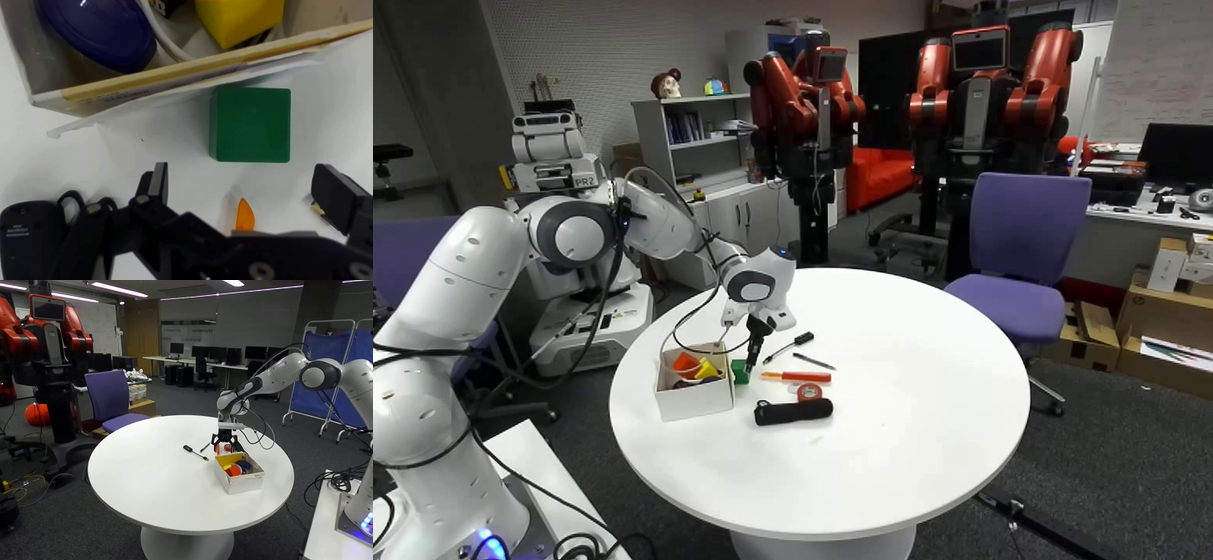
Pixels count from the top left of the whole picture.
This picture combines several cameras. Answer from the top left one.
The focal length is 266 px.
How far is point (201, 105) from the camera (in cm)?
22.4
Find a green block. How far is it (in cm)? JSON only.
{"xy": [253, 124], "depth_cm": 17.4}
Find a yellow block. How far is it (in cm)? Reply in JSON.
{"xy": [241, 20], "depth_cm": 18.2}
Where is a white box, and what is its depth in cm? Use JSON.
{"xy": [190, 73], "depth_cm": 13.2}
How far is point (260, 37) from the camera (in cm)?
20.9
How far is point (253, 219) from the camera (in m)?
0.213
